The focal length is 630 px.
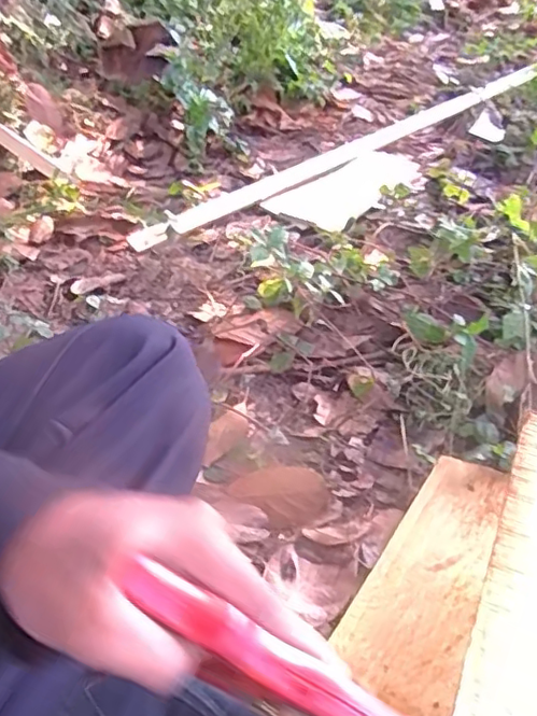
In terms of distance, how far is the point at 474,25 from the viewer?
2.06 meters

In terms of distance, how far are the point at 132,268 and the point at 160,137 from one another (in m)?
0.50

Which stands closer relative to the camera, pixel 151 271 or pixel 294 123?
pixel 151 271

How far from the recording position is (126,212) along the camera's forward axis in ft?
3.73

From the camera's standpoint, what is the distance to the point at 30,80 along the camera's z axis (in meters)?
1.41

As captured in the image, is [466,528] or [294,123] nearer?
[466,528]

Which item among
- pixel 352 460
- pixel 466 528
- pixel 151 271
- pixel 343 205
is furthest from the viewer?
pixel 343 205

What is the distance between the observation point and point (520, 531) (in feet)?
1.50

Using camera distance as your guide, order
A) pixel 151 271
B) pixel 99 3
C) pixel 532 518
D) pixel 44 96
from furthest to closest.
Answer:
pixel 99 3, pixel 44 96, pixel 151 271, pixel 532 518

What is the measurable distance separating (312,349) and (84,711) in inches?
19.82

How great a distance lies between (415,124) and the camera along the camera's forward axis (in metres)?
1.40

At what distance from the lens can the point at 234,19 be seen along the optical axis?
5.442ft

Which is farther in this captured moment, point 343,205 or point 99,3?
point 99,3

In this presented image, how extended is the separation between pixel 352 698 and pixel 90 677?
0.799 ft

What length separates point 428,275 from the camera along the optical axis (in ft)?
2.83

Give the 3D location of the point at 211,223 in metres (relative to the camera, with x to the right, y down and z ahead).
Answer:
(-0.101, -0.242, 1.139)

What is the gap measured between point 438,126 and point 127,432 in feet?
3.97

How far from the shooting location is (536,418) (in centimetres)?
52.4

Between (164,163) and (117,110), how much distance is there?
9.12 inches

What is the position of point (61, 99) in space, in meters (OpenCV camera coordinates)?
(-0.455, -0.572, 1.411)

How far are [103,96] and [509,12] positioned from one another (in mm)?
1403

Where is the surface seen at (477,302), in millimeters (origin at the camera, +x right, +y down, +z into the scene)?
(279, -74, 830)

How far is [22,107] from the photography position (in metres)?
1.38
